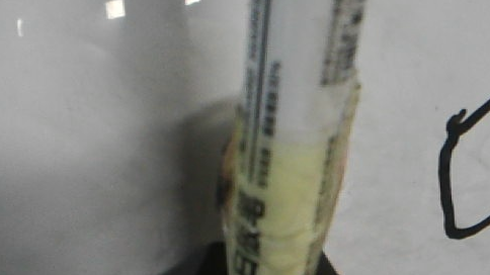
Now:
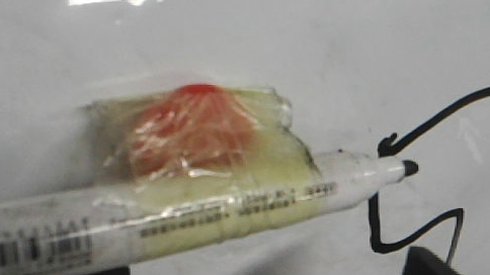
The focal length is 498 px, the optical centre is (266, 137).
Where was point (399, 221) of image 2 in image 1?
[474, 204]
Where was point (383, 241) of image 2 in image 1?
[457, 226]
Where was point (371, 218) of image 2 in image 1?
[443, 203]
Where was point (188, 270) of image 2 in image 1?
hidden
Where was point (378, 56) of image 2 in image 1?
[437, 27]
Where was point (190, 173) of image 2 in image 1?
moved
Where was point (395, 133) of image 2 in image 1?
[464, 110]
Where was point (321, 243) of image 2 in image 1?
[391, 233]
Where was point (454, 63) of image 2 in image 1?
out of view
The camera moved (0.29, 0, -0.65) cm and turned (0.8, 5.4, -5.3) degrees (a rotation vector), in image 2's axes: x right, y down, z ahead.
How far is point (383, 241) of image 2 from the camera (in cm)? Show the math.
In image 1: (457, 226)
Lens distortion: small
With the camera's turn undone = (457, 226) rotated by (-0.8, -5.4, 5.3) degrees = (396, 245)
Parallax in x = 396 − 383 = 13 px
Pixels from centre = 396 − 266 = 130 px
Depth = (focal length × move right − pixels from centre × move ahead) / parallax = (498 × 0.29 − 130 × (-0.65)) / 13 = (144.42 − (-84.5)) / 13 = 228.92 / 13 = 17.6 cm
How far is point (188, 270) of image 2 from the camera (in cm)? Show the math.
In image 1: hidden, so can't triangulate
Estimated depth ≈ 13.6 cm
